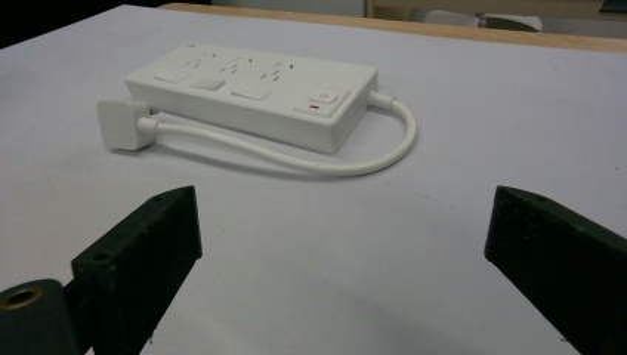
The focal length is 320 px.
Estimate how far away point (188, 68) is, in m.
0.289
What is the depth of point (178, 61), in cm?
30.5
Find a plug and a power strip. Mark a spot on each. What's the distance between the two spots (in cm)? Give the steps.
Plug: pixel (120, 114), depth ≈ 23.0 cm
Power strip: pixel (290, 99), depth ≈ 23.0 cm
Difference across the image ≈ 12.3 cm
Depth difference = 23.0 − 23.0 = 0.0 cm
Straight-line distance = √(difference across the image² + depth difference²) = √(12.3² + 0.0²) = 12.3 cm
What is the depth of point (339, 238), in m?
0.169
